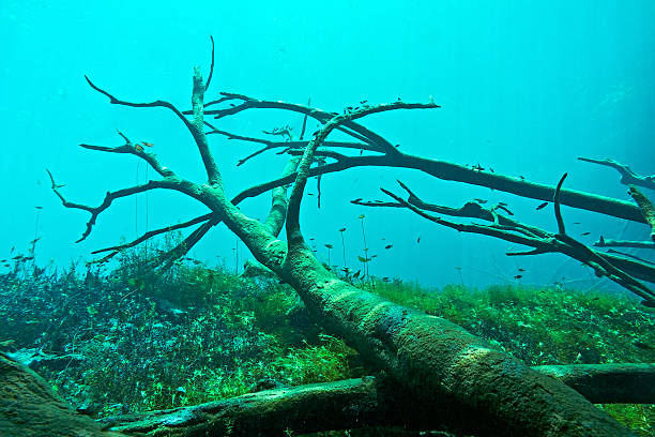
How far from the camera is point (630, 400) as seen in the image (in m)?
2.33

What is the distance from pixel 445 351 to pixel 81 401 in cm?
456

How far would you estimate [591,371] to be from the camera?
88.9 inches

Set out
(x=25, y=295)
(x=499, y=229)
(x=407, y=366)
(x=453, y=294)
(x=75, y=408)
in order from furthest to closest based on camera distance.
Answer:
(x=453, y=294)
(x=25, y=295)
(x=499, y=229)
(x=407, y=366)
(x=75, y=408)

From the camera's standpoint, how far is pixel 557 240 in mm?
3133

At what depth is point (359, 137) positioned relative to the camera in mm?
6336

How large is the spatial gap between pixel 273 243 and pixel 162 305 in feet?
10.6

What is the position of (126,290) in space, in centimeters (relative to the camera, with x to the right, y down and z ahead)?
(-470, 169, 693)

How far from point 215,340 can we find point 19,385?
418cm

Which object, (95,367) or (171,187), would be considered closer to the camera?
(95,367)

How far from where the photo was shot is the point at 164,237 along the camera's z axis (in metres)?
9.92

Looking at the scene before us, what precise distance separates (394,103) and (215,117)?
450 centimetres

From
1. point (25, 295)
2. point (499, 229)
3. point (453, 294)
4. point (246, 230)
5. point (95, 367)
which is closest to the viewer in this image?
point (499, 229)

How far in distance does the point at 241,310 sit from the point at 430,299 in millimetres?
5151

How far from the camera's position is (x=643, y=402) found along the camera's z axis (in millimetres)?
2326

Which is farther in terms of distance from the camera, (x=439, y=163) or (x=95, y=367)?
(x=439, y=163)

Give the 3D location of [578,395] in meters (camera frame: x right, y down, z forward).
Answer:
(1.12, 0.79, 1.32)

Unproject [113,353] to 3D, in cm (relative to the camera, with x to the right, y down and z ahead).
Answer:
(-349, 221, 483)

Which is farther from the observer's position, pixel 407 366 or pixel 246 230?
pixel 246 230

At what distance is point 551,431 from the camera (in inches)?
47.3

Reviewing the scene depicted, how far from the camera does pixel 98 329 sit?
564cm

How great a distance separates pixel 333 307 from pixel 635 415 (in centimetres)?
357

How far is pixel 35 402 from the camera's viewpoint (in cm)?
137
